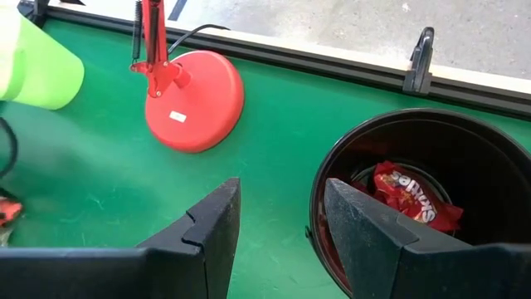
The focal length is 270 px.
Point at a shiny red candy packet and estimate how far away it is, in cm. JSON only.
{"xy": [404, 190], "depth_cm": 24.2}
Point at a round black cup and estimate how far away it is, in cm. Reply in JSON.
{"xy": [437, 140], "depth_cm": 22.2}
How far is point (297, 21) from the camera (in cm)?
135.5
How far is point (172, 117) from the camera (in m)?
0.364
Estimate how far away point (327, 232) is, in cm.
20.3
